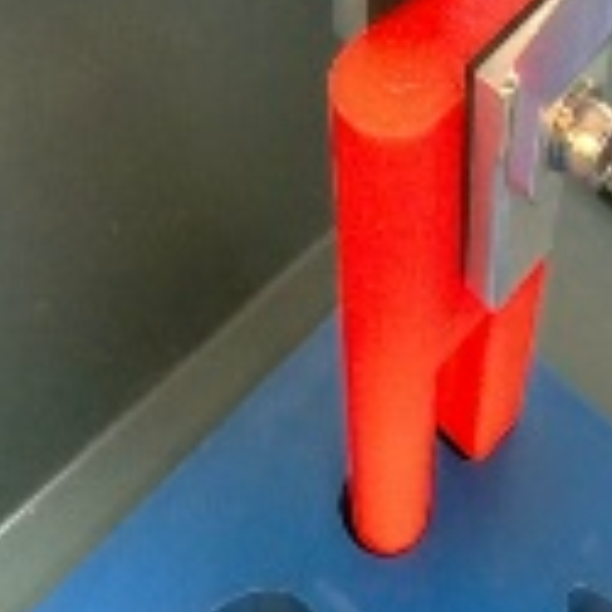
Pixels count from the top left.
the spot at (531, 124) z-depth: 11.2 cm
shallower of the spot at (467, 291) and the spot at (315, 12): the spot at (467, 291)
spatial distance the spot at (369, 413) to the spot at (467, 291): 2.8 cm
the spot at (589, 452) depth estimate: 19.7 cm
the spot at (208, 90) rearward offset from the spot at (369, 413): 10.1 cm
distance camera to the spot at (36, 325): 23.8 cm
true distance the spot at (315, 12) to the spot at (589, 452): 15.2 cm
